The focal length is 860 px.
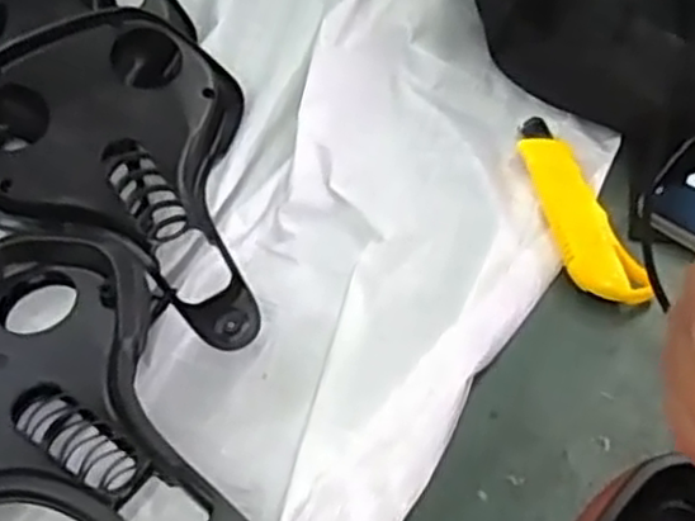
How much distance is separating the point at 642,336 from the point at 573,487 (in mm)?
104

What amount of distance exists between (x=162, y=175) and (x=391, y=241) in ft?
0.477

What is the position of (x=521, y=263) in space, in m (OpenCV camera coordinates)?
(0.104, 0.002, 0.506)

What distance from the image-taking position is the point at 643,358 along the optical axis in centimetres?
48.6

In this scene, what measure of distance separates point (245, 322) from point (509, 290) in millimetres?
152

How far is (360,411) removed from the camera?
1.525ft

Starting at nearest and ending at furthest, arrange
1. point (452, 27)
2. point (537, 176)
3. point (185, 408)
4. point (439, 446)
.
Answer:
point (439, 446) → point (185, 408) → point (537, 176) → point (452, 27)

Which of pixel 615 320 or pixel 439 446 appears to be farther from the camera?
pixel 615 320

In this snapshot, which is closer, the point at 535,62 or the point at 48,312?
the point at 48,312

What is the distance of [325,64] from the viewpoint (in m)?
0.571

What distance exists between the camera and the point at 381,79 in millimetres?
586

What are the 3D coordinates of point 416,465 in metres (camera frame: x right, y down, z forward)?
(0.036, 0.107, 0.441)

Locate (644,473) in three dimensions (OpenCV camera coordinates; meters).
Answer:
(0.138, 0.099, 0.387)

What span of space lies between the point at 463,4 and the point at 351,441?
1.128 feet

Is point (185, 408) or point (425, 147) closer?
point (185, 408)

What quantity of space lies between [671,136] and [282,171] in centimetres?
25.5

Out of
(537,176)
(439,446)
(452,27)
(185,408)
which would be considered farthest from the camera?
(452,27)

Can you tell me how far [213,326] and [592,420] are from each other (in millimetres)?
220

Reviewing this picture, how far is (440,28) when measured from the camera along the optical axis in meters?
0.612

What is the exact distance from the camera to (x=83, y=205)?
1.730 ft

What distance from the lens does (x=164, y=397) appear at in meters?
0.497

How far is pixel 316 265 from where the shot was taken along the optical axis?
541mm

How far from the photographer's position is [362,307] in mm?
501
